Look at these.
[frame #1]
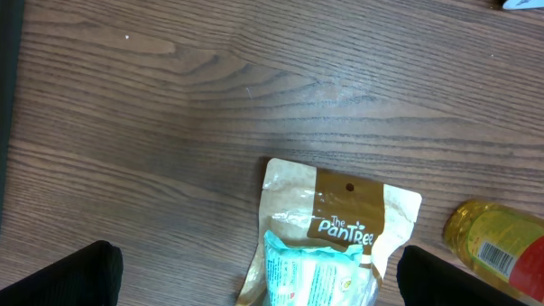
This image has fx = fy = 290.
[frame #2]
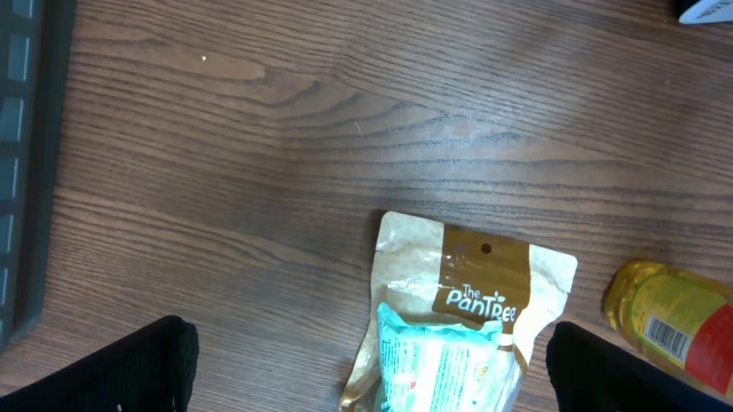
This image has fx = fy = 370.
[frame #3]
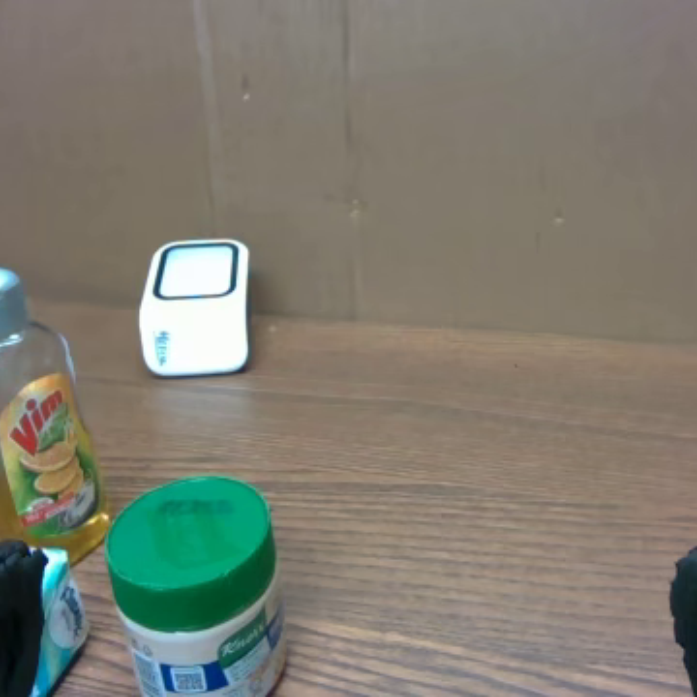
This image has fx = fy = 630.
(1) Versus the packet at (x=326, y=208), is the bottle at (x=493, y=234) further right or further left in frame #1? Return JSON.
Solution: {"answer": "right"}
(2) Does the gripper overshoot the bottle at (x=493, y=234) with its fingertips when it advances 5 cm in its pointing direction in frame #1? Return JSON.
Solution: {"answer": false}
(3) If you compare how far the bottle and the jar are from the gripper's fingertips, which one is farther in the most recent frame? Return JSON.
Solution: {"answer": "bottle"}
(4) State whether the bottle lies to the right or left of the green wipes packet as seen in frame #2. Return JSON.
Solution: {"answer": "right"}
